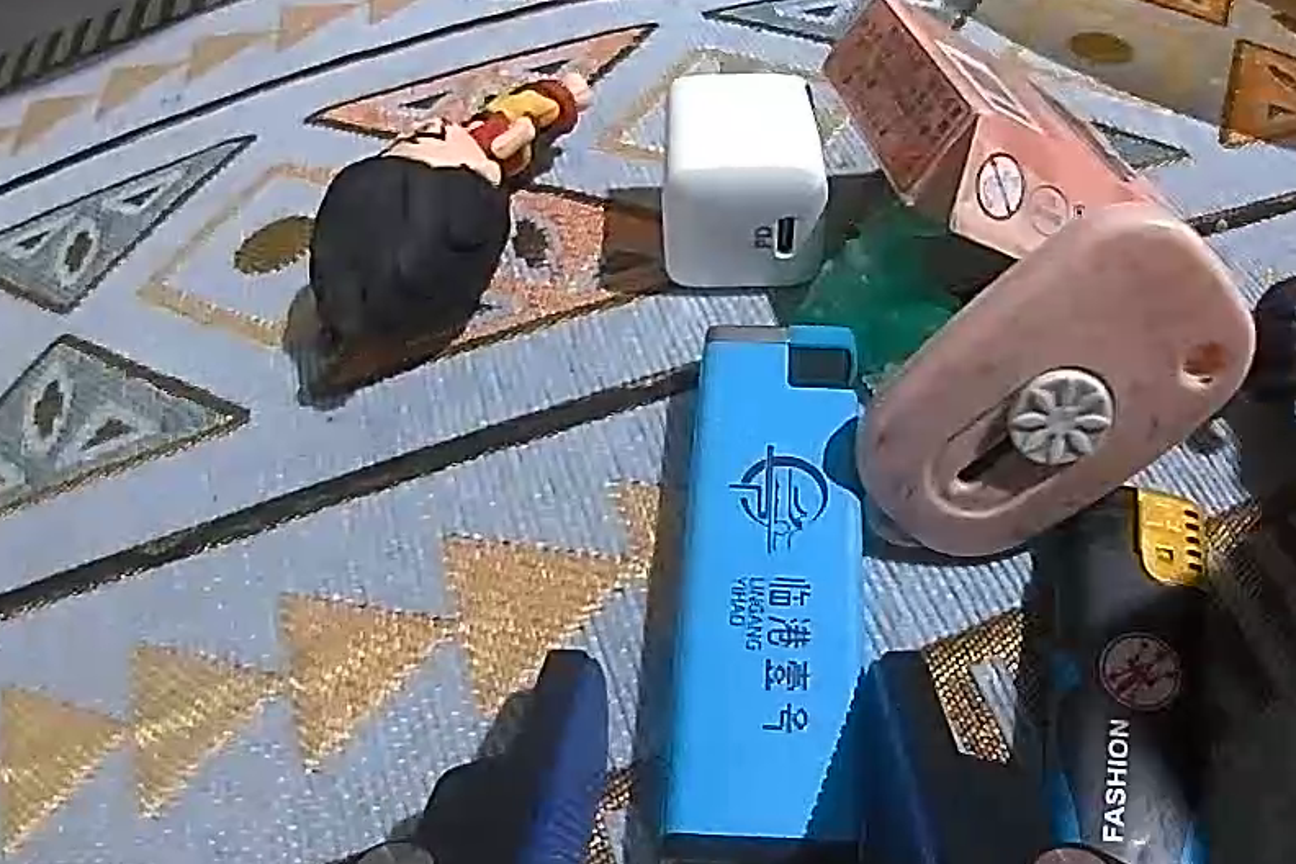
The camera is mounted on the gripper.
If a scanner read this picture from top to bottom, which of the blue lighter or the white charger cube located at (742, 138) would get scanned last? the blue lighter
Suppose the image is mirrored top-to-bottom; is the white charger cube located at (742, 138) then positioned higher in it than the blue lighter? no
